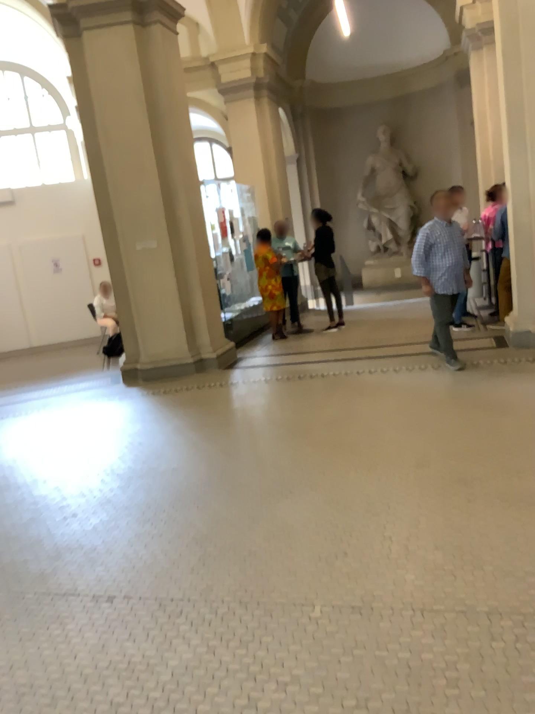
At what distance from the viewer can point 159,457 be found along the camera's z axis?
14.5ft

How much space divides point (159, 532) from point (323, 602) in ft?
3.81

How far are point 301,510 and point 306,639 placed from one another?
1074 mm

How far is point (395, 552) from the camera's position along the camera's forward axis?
2.72 m

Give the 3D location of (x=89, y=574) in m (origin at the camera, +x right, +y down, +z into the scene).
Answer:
(-0.87, 1.07, 2.92)

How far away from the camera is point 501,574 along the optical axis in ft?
8.03

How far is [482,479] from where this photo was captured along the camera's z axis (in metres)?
3.33

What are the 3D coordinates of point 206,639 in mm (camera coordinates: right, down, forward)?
(-240, 1090, 2309)

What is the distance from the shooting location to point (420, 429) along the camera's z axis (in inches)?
168

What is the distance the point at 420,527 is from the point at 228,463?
1.60 metres

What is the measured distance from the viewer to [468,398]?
4762 millimetres

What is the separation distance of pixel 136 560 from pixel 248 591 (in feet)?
2.30

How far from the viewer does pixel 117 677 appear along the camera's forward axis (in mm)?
2168

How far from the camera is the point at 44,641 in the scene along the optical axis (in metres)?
2.45

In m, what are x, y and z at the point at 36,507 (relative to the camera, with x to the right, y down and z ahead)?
(-1.48, 0.97, 3.81)

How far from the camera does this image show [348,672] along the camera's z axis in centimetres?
203
